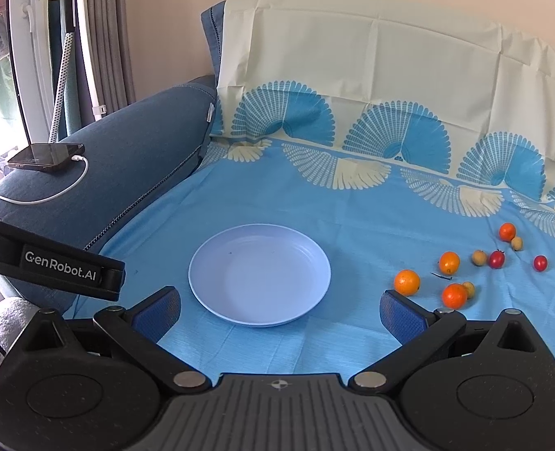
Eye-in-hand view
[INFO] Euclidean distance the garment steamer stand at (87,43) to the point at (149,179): 55.3 centimeters
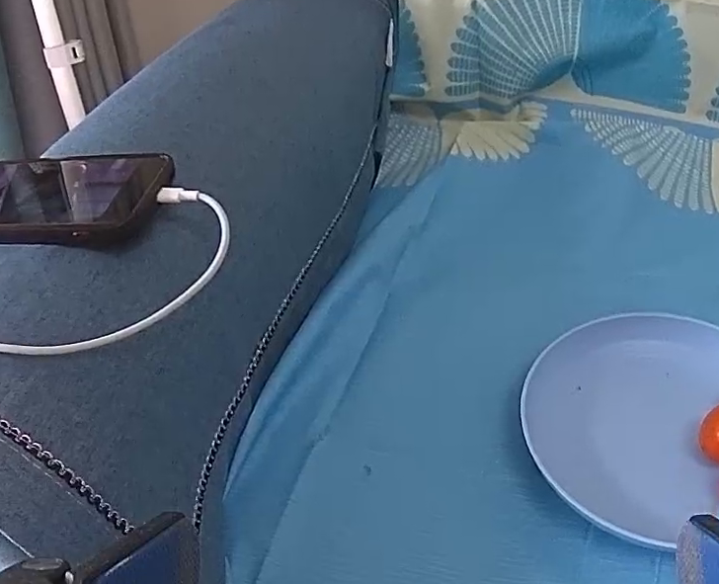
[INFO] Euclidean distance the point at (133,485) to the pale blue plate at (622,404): 30.9 centimeters
